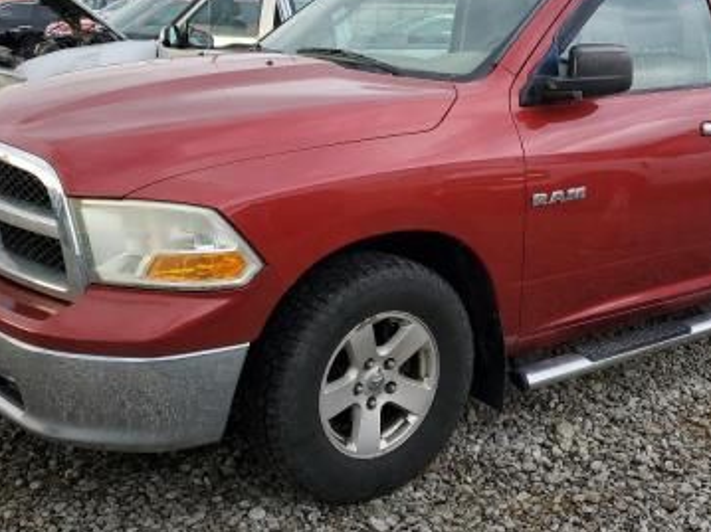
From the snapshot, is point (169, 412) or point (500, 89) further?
point (500, 89)

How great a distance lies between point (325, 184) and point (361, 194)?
0.12m

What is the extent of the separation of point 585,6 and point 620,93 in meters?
0.35

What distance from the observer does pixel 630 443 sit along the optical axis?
3644 mm

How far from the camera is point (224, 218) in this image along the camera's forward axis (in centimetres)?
266

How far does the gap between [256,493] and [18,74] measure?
5642 mm

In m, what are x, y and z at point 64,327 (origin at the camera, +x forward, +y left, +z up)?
(2.67, 0.76, -0.16)

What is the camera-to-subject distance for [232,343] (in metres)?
2.74

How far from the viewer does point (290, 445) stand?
2.90 meters

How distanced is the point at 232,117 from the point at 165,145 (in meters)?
0.23

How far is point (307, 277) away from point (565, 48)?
130 cm

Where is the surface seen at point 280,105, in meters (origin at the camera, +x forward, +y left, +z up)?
(2.97, 0.23, 0.49)

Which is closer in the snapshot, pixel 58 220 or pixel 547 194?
pixel 58 220

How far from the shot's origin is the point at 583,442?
365 centimetres

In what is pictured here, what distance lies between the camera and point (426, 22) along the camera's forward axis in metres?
3.78

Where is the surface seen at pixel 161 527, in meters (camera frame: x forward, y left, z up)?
(3.09, 0.59, -0.80)

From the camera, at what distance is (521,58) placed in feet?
10.9

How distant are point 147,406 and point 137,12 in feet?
27.2

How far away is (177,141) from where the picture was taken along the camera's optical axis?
277 cm

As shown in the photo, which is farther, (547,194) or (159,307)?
(547,194)

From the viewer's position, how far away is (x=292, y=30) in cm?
428
